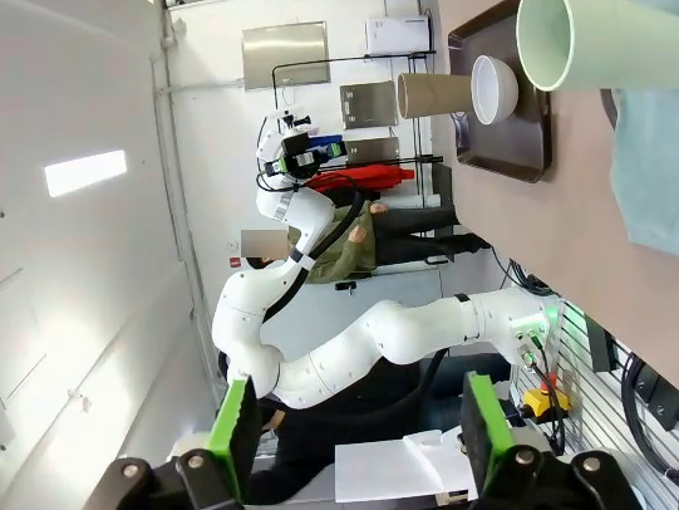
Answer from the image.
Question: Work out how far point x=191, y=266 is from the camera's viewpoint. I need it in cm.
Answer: 449.5

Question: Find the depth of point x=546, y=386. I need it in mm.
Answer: 870

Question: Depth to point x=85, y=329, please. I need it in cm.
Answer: 232.4

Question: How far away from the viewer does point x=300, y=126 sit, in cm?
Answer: 89.7

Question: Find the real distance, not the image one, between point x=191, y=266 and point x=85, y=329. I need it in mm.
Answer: 2193

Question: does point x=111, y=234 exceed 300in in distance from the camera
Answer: No.

